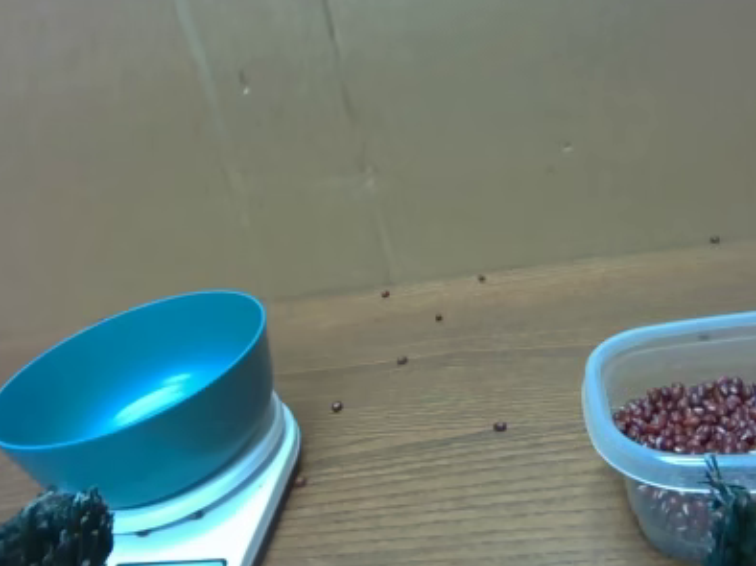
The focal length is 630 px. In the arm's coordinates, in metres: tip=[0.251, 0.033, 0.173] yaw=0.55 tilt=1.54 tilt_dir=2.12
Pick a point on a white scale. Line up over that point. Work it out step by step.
White scale: at (187, 540)
Where the gripper would land: below the image
Gap right in the image ≈ -0.164 m
Gap up in the image ≈ 0.178 m
Image right, in the arm's axes = (cos(yaw), sin(yaw)) = (cos(0.55), sin(0.55)) = (0.853, 0.523)
Image up, in the arm's axes = (-sin(yaw), cos(yaw)) = (-0.523, 0.853)
Move = gap right × image right + gap up × image up = -0.164 × (0.853, 0.523) + 0.178 × (-0.523, 0.853) = (-0.233, 0.066) m
New position = tip + move = (0.251, 0.033) + (-0.233, 0.066) = (0.018, 0.099) m
Length of the move = √((-0.233)² + 0.066²) = 0.242 m
Lined up before the move (within 0.02 m)? 0.242 ≥ 0.02, so no
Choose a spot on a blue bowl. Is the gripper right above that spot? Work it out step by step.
Blue bowl: at (162, 382)
Where the gripper would land: below the image
Gap right in the image ≈ -0.219 m
Gap up in the image ≈ 0.310 m
Image right, in the arm's axes = (cos(yaw), sin(yaw)) = (cos(0.55), sin(0.55)) = (0.853, 0.523)
Image up, in the arm's axes = (-sin(yaw), cos(yaw)) = (-0.523, 0.853)
Move = gap right × image right + gap up × image up = -0.219 × (0.853, 0.523) + 0.310 × (-0.523, 0.853) = (-0.349, 0.150) m
New position = tip + move = (0.251, 0.033) + (-0.349, 0.150) = (-0.098, 0.183) m
Length of the move = √((-0.349)² + 0.150²) = 0.380 m
Lined up (within 0.02 m)? 0.380 ≥ 0.02, so no
